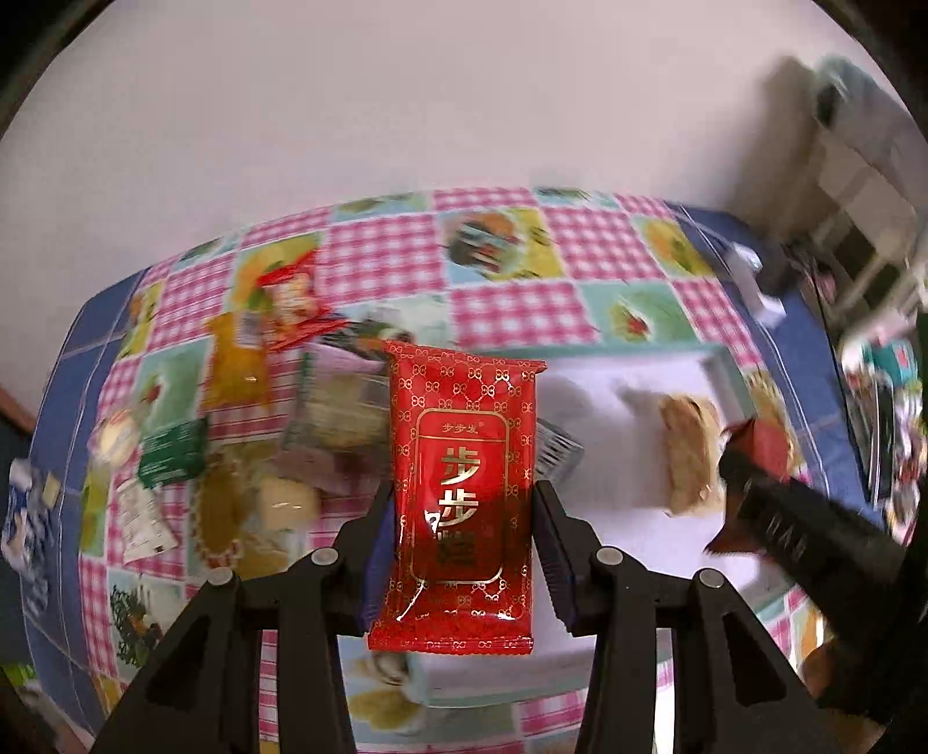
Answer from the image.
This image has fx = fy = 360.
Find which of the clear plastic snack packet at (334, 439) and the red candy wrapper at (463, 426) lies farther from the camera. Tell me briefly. I think the clear plastic snack packet.
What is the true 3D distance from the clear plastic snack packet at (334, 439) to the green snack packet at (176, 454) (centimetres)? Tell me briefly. About 15.0 centimetres, straight-line.
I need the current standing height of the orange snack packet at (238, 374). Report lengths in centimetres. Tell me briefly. Its top is 4.5 centimetres up.
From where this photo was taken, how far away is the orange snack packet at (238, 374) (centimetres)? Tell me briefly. It's roughly 23.5 centimetres from the lens.
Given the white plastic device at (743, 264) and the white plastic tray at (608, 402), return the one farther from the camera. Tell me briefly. That's the white plastic device.
